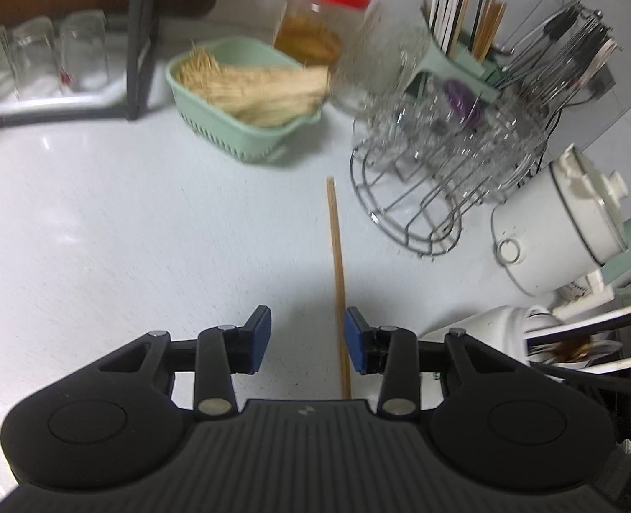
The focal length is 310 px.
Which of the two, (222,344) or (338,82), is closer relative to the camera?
(222,344)

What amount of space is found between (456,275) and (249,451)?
0.343m

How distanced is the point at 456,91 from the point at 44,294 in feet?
1.358

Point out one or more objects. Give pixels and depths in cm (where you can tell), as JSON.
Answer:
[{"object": "red-lidded jar", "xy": [317, 24], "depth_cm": 26.6}, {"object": "green basket", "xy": [205, 107], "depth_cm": 22.0}, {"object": "wire rack", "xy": [413, 213]}, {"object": "pale counter", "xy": [141, 229], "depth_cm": 22.1}, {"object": "green holder", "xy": [459, 60], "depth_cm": 34.1}, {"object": "single wooden chopstick", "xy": [337, 271], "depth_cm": 27.8}]

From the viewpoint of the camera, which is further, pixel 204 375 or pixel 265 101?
pixel 265 101

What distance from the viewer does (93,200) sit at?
21.1cm

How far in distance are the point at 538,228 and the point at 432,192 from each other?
155 mm

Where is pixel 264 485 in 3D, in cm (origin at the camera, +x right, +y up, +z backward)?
(-0.8, -3.7, -4.0)

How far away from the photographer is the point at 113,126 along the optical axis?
244 millimetres

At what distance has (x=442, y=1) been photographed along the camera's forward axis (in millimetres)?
247

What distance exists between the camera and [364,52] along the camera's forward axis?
316 millimetres

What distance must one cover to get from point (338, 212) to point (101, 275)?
0.727 feet

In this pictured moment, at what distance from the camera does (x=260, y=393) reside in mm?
207

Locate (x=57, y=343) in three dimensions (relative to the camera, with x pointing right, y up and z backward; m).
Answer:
(-0.178, -0.064, -0.158)

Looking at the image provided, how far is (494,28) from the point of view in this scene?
27.2 centimetres

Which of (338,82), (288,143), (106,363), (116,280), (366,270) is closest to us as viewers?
(106,363)

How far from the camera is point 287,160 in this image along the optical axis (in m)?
0.312

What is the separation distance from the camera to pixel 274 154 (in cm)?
30.7
